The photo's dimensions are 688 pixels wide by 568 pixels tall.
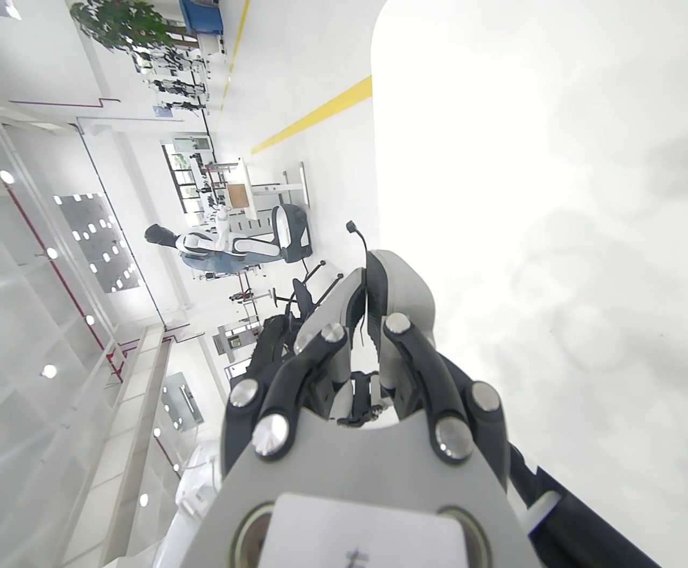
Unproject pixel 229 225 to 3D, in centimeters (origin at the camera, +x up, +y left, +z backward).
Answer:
(44.3, 148.8, -262.4)

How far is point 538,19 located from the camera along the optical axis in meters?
0.200

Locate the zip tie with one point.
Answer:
(352,227)

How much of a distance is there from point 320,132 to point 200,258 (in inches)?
73.01

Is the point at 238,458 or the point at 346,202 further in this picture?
the point at 346,202

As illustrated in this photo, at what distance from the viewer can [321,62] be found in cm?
175.9

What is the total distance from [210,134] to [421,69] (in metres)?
7.422

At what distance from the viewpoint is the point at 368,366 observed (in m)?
2.372

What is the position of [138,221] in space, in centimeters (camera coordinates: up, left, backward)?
(95.0, 492.7, -523.7)

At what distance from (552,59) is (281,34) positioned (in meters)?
2.948

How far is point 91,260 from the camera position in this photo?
499.4 centimetres

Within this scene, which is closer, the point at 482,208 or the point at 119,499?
the point at 482,208

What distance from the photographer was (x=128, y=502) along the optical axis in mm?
3638

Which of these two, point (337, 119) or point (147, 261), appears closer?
point (337, 119)

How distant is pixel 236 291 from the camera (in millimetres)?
5596

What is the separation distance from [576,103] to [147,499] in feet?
23.255

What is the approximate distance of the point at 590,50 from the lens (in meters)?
0.180

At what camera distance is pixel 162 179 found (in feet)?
17.704
